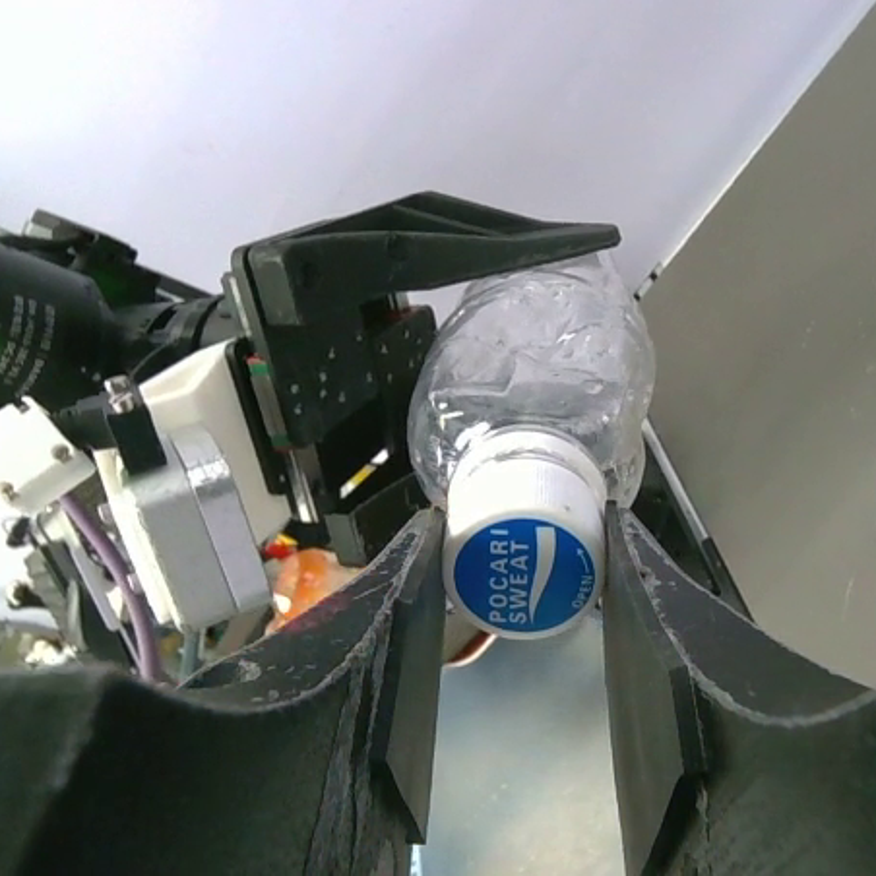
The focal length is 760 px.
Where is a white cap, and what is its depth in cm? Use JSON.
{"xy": [524, 522], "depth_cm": 13.0}
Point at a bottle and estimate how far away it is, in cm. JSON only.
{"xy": [533, 392], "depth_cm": 16.3}
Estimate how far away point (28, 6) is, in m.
0.584
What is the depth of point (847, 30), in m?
0.682
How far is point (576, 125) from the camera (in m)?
0.738
